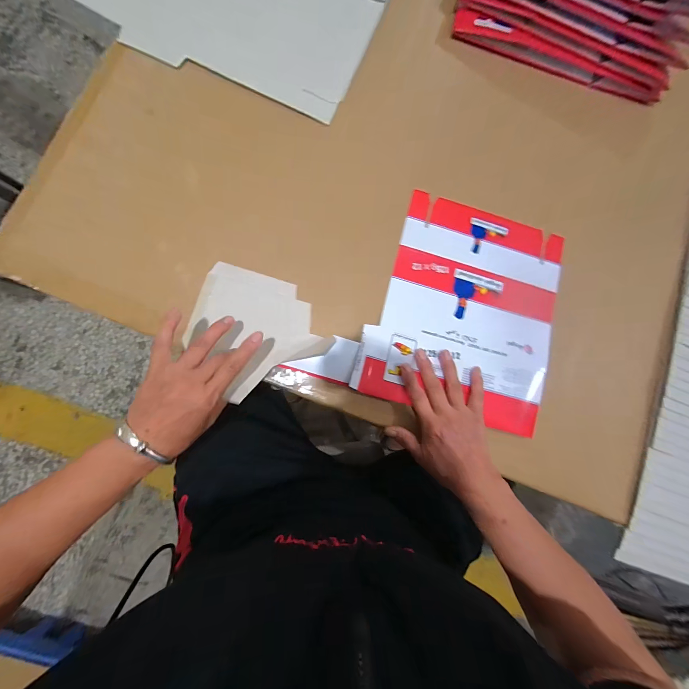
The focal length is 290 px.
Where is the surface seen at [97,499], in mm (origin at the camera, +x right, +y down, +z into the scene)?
(-205, 128, 241)

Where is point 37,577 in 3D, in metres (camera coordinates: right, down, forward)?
(-0.232, 0.175, 0.219)

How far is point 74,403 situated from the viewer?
984 millimetres

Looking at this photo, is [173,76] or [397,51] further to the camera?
[397,51]

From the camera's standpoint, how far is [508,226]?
418 millimetres

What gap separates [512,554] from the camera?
0.296 metres

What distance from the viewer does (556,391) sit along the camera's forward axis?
511 mm

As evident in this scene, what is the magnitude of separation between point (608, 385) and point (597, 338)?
77 millimetres

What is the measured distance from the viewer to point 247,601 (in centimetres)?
31.2

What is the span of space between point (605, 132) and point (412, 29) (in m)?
0.338

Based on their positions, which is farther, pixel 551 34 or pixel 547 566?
pixel 551 34

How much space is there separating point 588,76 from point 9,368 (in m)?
1.645

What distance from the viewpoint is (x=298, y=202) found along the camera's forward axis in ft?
1.663

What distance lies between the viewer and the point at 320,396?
1.214 feet

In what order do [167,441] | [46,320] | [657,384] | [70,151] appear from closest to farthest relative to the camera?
[167,441], [70,151], [657,384], [46,320]

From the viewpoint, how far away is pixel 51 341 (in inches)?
38.64

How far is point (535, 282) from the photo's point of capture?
0.404 m

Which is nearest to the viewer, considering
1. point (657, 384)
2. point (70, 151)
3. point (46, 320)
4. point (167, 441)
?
point (167, 441)

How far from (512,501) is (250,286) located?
395 mm

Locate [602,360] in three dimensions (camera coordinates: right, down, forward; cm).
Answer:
(40.0, 2.4, 45.0)

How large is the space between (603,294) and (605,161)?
8.27 inches

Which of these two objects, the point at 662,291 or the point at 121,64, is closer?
the point at 121,64

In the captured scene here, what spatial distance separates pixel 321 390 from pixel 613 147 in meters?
0.585
